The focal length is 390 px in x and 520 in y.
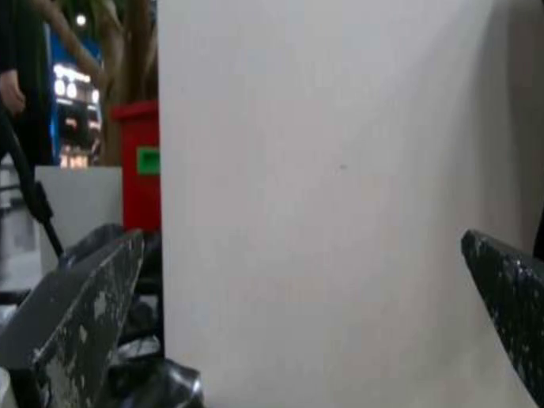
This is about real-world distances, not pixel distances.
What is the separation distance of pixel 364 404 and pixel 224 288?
0.234 metres

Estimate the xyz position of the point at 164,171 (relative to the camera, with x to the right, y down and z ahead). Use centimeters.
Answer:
(-16.1, -3.6, 58.5)

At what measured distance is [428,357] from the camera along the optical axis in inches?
19.92

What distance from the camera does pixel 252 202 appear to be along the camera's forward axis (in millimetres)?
555

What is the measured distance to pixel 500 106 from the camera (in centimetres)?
47.1

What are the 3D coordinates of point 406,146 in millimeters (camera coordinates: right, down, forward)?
(171, -54, 500)

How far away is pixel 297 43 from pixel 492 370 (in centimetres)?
40.6

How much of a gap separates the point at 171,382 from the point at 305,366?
193mm

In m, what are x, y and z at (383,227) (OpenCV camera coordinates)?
(0.146, 0.023, 0.512)

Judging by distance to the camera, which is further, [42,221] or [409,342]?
[42,221]

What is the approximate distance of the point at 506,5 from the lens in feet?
1.519

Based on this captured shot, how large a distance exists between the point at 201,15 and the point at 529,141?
0.441m

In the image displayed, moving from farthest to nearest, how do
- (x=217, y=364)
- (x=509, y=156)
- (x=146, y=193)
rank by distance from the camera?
(x=146, y=193) > (x=217, y=364) > (x=509, y=156)

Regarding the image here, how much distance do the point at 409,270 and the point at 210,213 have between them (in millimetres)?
283

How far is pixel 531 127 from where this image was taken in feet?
1.523

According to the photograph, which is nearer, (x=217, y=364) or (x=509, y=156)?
(x=509, y=156)

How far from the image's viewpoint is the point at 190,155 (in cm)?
57.4

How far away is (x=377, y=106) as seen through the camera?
506 mm

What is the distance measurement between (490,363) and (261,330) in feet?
0.998

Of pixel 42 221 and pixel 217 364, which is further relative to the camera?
pixel 42 221

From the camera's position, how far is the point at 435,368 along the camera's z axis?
50.5 centimetres

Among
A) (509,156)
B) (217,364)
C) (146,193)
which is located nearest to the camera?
(509,156)

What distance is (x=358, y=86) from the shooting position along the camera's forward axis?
510 millimetres
